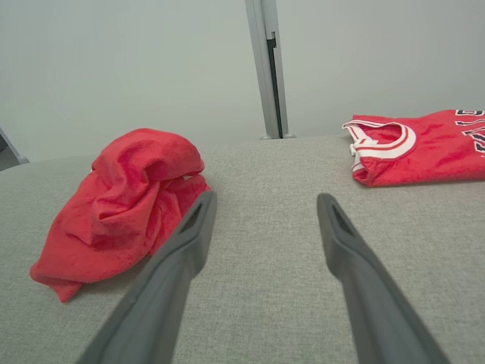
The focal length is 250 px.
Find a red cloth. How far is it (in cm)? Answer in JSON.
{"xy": [116, 221], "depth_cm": 17.9}
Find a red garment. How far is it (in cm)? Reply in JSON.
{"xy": [453, 144], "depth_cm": 28.6}
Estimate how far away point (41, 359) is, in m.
0.178
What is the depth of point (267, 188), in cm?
29.9
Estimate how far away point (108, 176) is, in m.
0.202
